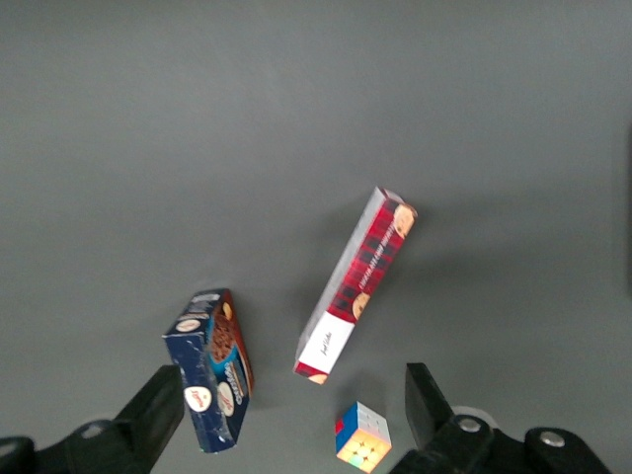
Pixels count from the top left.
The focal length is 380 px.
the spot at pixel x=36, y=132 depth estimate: 0.467 metres
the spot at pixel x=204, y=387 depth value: 0.416 metres
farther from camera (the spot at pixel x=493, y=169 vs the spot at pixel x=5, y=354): The spot at pixel x=5, y=354
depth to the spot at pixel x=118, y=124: 0.464 metres
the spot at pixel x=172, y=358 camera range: 0.411 metres
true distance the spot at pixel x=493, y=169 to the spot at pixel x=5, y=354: 0.714 metres
